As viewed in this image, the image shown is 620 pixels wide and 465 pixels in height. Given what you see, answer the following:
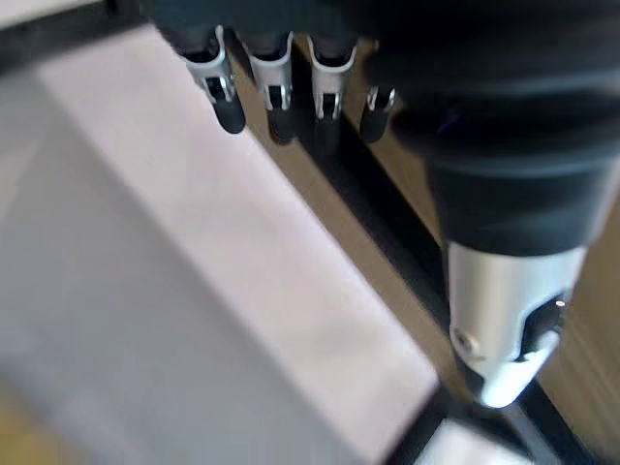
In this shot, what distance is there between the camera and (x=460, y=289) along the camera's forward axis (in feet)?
0.249

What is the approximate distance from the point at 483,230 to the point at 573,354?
0.902 ft

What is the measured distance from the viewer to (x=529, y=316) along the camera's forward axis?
0.071 metres

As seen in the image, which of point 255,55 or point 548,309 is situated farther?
point 255,55

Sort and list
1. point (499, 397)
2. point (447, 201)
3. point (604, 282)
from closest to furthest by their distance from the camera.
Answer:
1. point (447, 201)
2. point (499, 397)
3. point (604, 282)

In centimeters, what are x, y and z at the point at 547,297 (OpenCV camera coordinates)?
(5.1, 1.1, 6.7)

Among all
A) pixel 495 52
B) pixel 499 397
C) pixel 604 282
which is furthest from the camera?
pixel 604 282

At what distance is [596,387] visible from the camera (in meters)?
0.259

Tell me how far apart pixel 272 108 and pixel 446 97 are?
0.109m

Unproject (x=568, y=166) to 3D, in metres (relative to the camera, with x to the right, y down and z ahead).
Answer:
(0.040, -0.013, 0.049)

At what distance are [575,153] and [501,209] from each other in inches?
0.55

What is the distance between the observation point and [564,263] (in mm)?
61

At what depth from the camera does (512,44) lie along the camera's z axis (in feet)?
0.139

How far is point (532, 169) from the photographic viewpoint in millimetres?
50

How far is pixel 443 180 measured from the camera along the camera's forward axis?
62 mm

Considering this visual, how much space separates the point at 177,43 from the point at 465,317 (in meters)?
0.109

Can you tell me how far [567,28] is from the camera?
40mm

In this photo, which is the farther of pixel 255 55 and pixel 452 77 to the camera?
pixel 255 55

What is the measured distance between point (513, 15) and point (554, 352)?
30.3 cm

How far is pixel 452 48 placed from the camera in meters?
0.047

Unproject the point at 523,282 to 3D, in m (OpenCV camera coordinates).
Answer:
(0.044, 0.007, 0.065)

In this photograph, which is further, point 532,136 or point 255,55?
point 255,55
